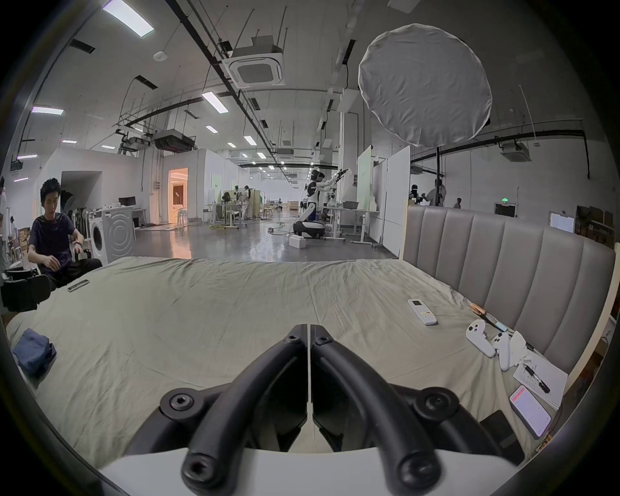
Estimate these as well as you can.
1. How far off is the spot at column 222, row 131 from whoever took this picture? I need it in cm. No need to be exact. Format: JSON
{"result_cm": 601}
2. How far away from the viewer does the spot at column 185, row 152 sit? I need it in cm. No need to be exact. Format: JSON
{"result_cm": 551}
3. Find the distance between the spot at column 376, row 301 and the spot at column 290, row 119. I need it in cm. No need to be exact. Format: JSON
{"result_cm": 779}
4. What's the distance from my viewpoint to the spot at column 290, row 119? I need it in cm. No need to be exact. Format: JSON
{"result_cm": 618}
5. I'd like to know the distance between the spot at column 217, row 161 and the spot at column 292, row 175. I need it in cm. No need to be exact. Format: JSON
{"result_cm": 322}
